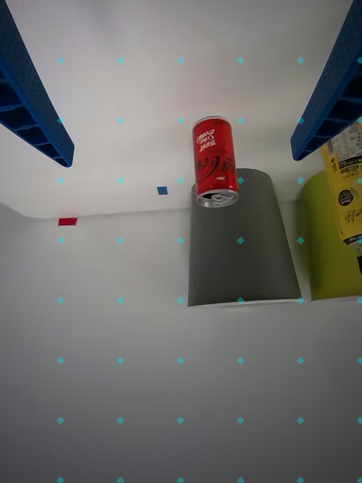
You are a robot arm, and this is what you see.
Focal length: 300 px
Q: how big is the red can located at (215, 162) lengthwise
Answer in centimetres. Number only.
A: 11.4
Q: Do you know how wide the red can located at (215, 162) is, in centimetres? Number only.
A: 5.0
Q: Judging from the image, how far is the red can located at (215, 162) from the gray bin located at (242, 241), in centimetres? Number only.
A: 16.0
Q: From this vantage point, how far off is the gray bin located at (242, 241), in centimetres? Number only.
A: 47.3
